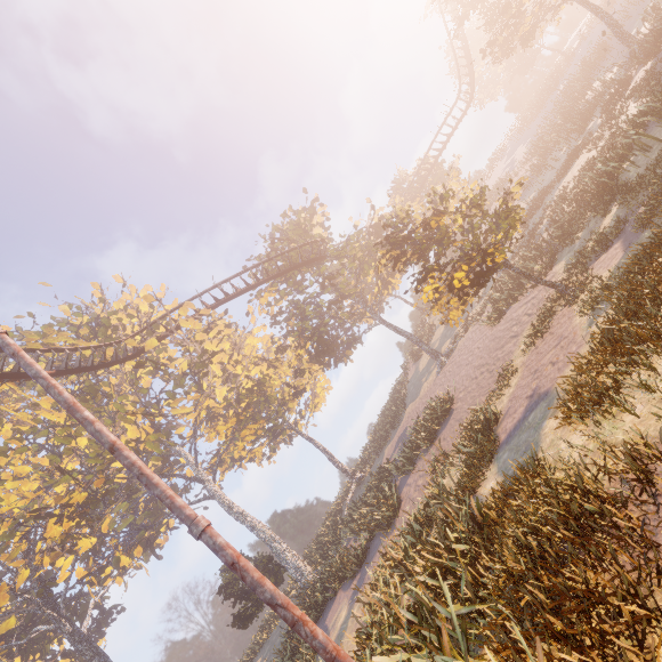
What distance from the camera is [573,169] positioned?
79.7 feet

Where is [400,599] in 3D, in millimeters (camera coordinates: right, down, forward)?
(2023, 7861, 10666)

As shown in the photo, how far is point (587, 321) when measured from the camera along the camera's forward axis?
998 cm

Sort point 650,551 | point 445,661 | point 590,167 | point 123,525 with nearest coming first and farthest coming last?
1. point 650,551
2. point 445,661
3. point 590,167
4. point 123,525

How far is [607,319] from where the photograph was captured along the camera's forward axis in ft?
25.5

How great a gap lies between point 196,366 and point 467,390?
2125 centimetres

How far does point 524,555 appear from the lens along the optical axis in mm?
5548

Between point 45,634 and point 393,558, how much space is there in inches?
1609

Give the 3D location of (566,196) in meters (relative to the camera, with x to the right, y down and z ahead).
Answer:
(14.03, -7.98, 21.45)

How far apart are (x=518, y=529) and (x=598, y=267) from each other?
10326 millimetres

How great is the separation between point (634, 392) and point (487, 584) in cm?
397

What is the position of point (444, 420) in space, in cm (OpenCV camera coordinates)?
(609, 481, 1948)

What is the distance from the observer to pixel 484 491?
975 cm

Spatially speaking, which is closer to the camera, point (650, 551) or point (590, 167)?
point (650, 551)

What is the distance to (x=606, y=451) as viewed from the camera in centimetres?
542

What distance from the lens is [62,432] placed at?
2230cm

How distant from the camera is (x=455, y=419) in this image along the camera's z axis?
18178 millimetres

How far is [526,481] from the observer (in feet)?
21.5

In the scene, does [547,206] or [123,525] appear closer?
[547,206]

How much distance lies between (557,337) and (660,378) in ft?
24.1

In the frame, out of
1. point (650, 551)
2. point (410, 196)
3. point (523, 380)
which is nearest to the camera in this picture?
point (650, 551)

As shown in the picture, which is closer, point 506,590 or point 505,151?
point 506,590

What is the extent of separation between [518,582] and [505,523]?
1.15 m
